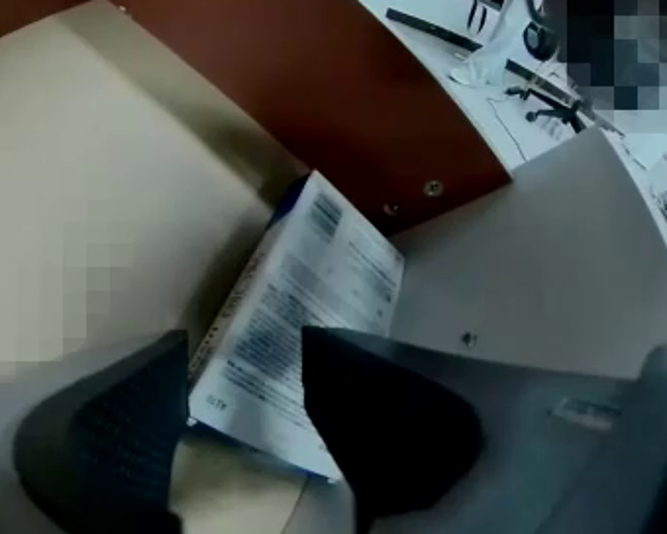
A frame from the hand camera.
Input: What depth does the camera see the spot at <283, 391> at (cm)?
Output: It's 14.0 centimetres away.
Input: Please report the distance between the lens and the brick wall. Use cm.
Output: No brick wall in view, so I can't say.
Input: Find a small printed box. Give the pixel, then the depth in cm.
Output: <299, 309>, 13.8 centimetres
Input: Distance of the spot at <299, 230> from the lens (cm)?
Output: 14.5 centimetres.
